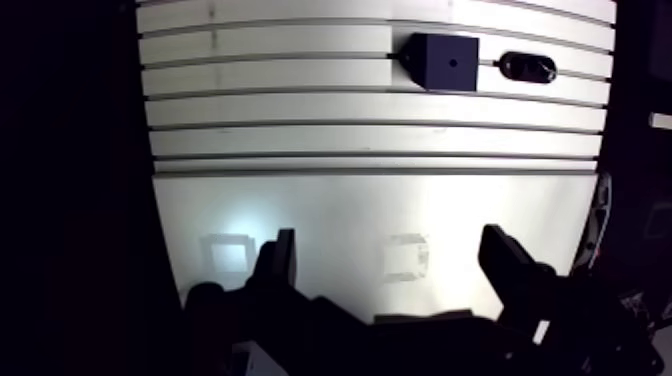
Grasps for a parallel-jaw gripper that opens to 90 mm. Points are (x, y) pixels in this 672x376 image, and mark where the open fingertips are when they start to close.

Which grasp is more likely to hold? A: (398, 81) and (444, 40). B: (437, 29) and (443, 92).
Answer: B

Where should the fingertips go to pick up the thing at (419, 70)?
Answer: [[437, 92], [440, 28]]

